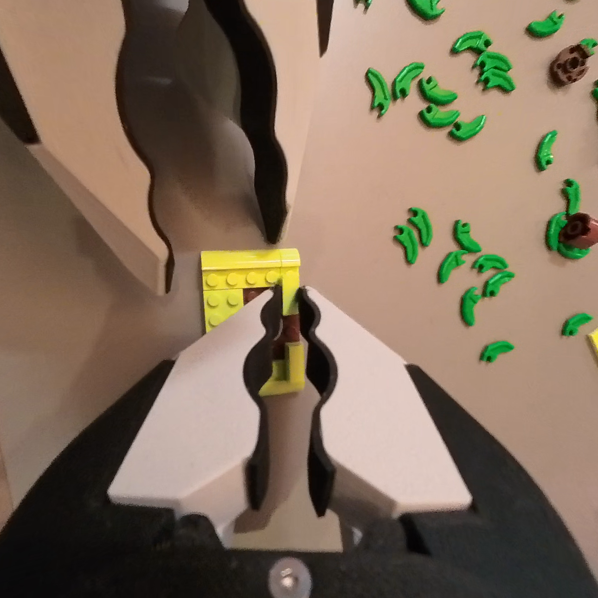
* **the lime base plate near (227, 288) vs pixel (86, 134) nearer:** Pixel (86, 134).
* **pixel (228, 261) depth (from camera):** 15.2 cm.
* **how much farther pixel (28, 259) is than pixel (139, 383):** 5.5 cm.
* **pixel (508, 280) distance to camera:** 19.0 cm.
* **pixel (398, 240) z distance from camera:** 17.6 cm.
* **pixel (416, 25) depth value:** 17.4 cm.
